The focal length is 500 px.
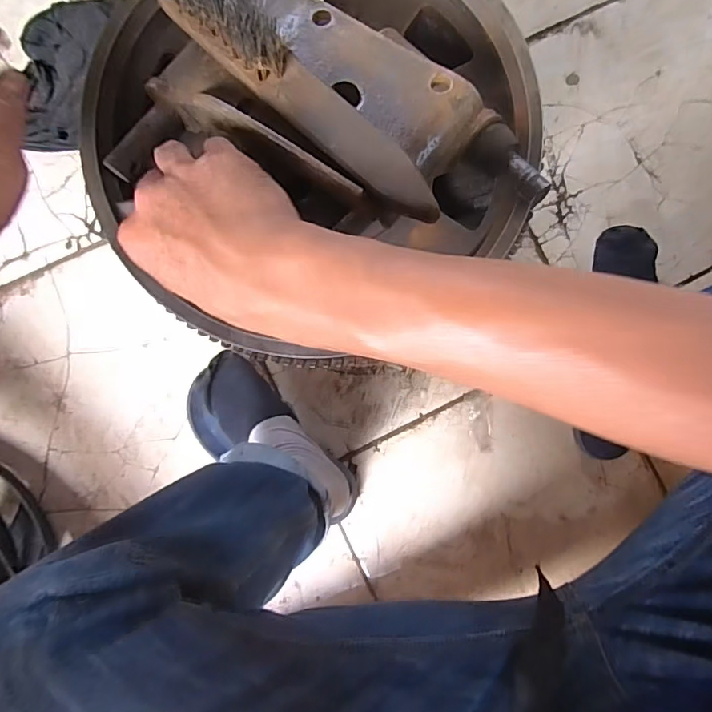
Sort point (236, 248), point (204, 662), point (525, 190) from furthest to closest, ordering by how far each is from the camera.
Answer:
1. point (525, 190)
2. point (204, 662)
3. point (236, 248)

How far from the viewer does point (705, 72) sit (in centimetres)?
62.5

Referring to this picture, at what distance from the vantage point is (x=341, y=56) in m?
0.304

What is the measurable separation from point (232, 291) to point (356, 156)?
10.1 cm

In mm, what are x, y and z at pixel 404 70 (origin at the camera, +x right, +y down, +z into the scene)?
(30, -176, 295)

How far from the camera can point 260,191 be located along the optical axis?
242mm

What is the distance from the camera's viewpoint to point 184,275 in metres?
0.244

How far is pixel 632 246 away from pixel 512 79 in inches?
14.42

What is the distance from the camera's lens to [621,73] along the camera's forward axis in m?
0.639

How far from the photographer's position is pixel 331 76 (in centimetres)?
30.3

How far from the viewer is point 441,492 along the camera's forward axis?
0.670 metres

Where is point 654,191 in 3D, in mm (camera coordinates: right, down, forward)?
(414, -228, 636)

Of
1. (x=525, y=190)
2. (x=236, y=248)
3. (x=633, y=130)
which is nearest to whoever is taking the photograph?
(x=236, y=248)

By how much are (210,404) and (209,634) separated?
0.409m

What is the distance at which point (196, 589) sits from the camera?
0.306 meters

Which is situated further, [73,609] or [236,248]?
[73,609]

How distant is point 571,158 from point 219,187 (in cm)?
58.3

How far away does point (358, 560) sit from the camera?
2.227ft

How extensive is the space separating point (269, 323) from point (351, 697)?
0.702 feet

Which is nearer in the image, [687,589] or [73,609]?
[73,609]

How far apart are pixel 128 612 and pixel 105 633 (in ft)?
0.051

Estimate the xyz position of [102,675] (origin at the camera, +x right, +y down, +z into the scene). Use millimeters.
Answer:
(-103, 132, 237)

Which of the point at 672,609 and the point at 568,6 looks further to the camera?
the point at 568,6
